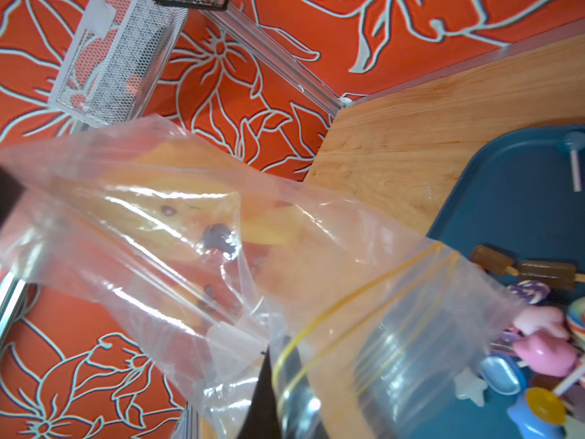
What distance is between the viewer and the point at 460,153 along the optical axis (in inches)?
10.53

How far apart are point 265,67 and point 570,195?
1.774 ft

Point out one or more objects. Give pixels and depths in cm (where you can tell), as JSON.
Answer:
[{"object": "tray", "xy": [531, 198], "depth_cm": 19.8}, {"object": "bag", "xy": [167, 228]}]

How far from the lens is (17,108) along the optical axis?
16.05 inches

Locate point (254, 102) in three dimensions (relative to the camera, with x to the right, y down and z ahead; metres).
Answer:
(-0.089, -0.252, 0.557)

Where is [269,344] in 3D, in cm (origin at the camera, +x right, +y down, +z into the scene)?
(-0.9, 4.2, 8.9)

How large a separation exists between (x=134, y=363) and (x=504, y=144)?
768 millimetres

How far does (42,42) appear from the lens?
1.324 ft

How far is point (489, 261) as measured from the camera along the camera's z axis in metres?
0.20

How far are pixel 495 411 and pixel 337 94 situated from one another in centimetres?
55.8

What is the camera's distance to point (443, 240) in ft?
0.80

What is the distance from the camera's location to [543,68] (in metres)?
0.23

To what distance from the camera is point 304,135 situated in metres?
0.62

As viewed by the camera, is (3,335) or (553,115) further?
(3,335)

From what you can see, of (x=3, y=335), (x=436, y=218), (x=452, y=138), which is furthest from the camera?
(x=3, y=335)

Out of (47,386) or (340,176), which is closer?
(340,176)

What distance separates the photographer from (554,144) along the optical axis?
199mm

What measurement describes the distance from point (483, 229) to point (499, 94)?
140 millimetres
